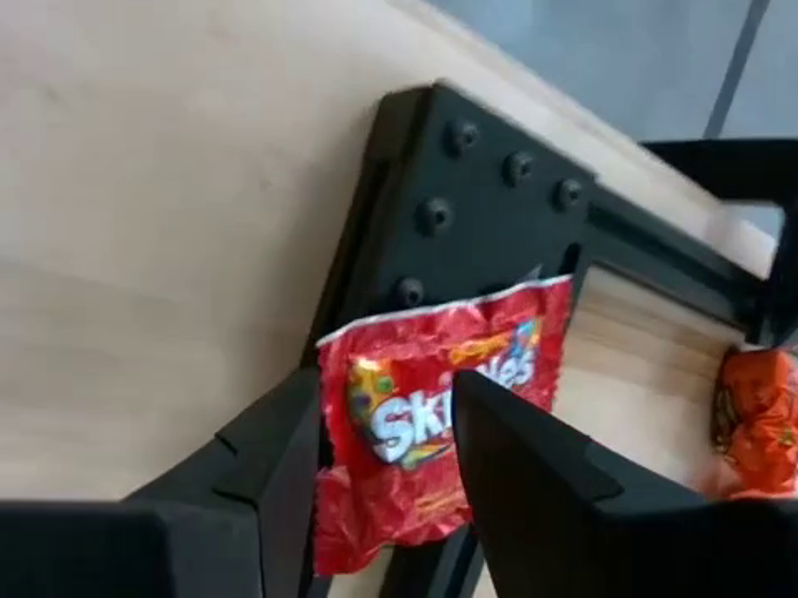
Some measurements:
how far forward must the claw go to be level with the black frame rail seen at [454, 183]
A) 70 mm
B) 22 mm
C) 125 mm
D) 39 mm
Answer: D) 39 mm
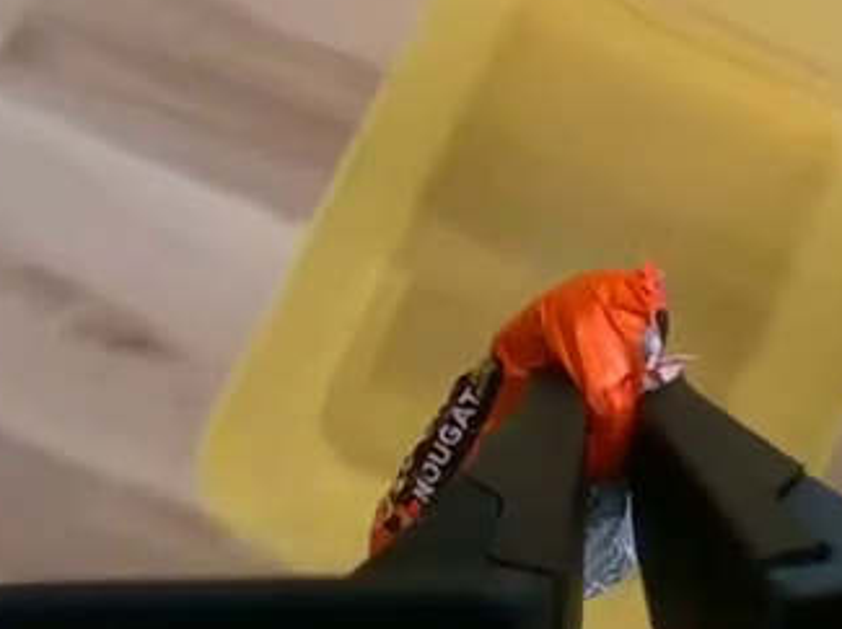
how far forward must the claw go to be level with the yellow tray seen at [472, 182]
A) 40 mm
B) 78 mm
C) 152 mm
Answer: C) 152 mm
